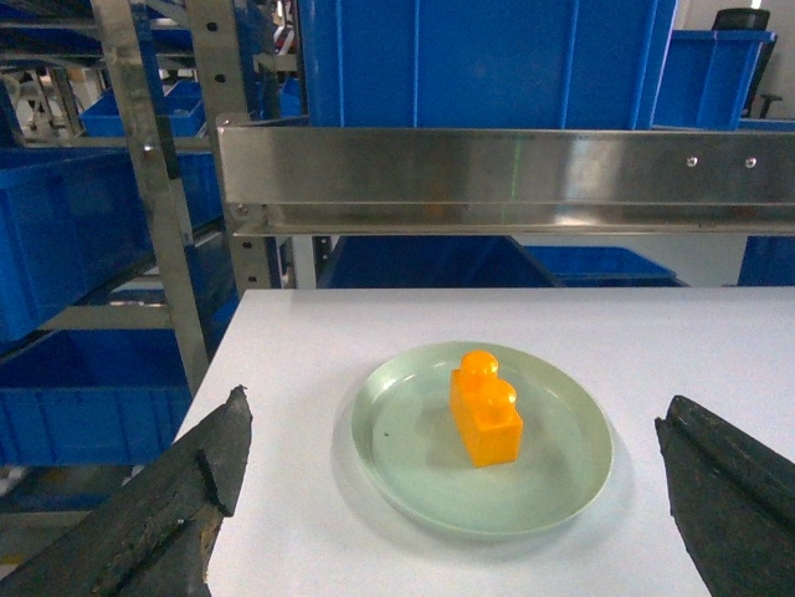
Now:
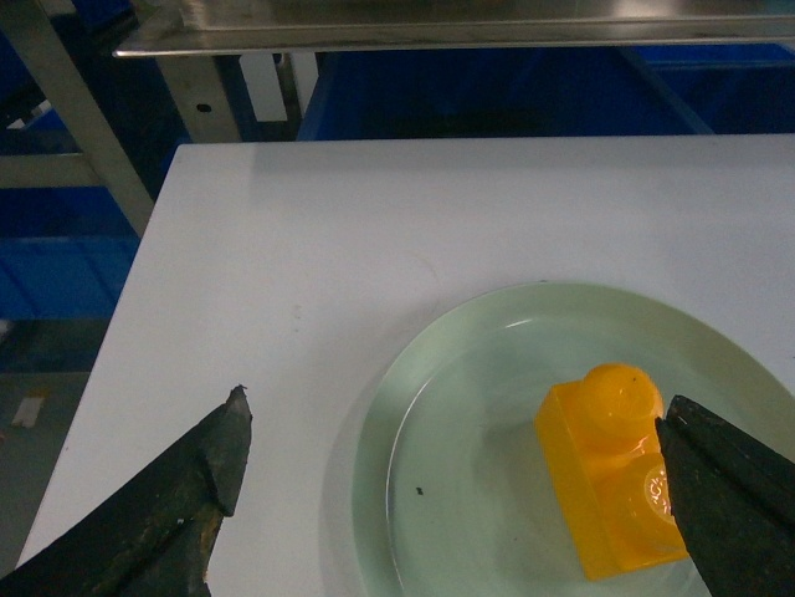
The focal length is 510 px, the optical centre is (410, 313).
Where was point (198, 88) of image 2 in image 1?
[251, 267]
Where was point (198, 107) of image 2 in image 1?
[249, 279]
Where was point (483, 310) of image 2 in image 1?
[423, 358]
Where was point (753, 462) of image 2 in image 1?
on the gripper
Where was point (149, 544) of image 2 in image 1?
on the gripper
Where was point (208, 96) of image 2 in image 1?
[256, 272]
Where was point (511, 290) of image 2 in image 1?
[438, 348]
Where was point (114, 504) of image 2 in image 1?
on the gripper
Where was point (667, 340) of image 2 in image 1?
[522, 370]
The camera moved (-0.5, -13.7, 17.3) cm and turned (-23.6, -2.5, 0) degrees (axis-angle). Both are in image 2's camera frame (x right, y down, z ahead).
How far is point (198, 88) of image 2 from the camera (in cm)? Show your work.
Same point in image 1: (251, 267)
Lens distortion: small
Without the rotation = (251, 267) rotated by (23.6, 2.5, 0) degrees = (256, 36)
Parallax in x = 256 - 198 = 58 px
Pixels from centre = 256 - 410 = -154 px
Depth = (focal length × move right - pixels from centre × move ahead) / parallax = (510 × (-0.5) - (-154) × 17.3) / 58 = (-255 - (-2664.2)) / 58 = 2409.2 / 58 = 41.5 cm
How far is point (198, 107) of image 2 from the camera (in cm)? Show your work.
Same point in image 1: (249, 279)
Lens distortion: small
Without the rotation = (249, 279) rotated by (23.6, 2.5, 0) degrees = (255, 51)
Parallax in x = 255 - 198 = 57 px
Pixels from centre = 255 - 410 = -155 px
Depth = (focal length × move right - pixels from centre × move ahead) / parallax = (510 × (-0.5) - (-155) × 17.3) / 57 = (-255 - (-2681.5)) / 57 = 2426.5 / 57 = 42.6 cm
